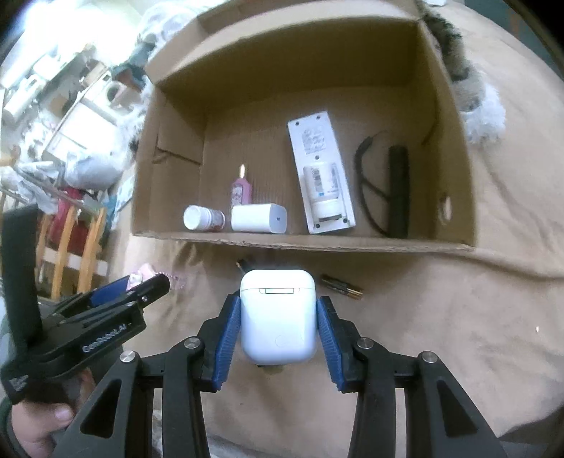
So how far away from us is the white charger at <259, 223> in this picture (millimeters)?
Its depth is about 201 millimeters.

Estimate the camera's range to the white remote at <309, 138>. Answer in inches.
Looks like 8.1 inches.

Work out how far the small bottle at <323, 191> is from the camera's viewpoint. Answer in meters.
Roughly 0.179 meters from the viewpoint.

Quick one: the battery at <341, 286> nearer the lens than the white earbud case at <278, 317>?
No

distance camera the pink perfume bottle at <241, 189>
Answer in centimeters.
The pink perfume bottle at <241, 189> sits about 24.1 centimeters away.

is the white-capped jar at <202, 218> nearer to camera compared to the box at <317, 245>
No

